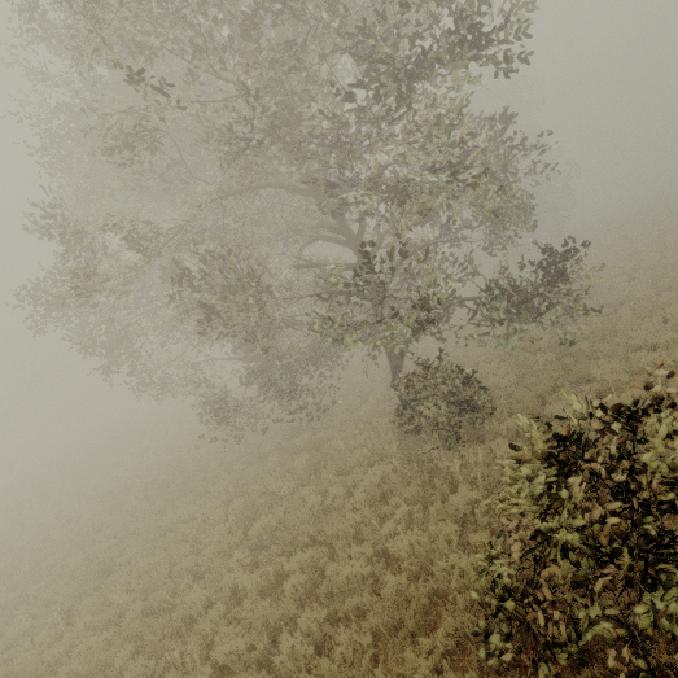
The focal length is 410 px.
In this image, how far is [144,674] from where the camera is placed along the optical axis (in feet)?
24.6

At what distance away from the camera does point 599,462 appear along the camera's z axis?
3.67 m

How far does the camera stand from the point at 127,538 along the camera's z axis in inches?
564

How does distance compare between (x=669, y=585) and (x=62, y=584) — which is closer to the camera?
(x=669, y=585)

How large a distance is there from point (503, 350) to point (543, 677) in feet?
42.0

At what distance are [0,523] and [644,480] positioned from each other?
29.6 m

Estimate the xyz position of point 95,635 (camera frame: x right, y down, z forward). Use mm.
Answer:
(-5047, 6175, 8986)

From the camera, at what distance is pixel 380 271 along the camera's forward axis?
8332 mm

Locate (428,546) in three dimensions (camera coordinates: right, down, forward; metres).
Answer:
(1.57, 3.60, 7.19)

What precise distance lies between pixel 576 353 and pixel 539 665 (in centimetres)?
993

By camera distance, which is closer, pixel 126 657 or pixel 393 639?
pixel 393 639

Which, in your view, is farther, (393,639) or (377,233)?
(377,233)

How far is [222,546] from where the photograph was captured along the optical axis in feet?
33.3

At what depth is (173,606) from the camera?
970 centimetres

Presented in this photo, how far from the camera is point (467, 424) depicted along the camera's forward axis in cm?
1117

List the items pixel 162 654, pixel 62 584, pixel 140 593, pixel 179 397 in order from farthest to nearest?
pixel 179 397
pixel 62 584
pixel 140 593
pixel 162 654

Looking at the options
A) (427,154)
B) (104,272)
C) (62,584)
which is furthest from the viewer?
(62,584)

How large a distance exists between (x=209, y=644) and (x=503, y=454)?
689cm

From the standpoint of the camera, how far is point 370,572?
7.69 meters

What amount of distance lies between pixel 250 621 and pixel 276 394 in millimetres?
8404

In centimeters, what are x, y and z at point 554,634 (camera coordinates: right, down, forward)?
(230, 315, 436)
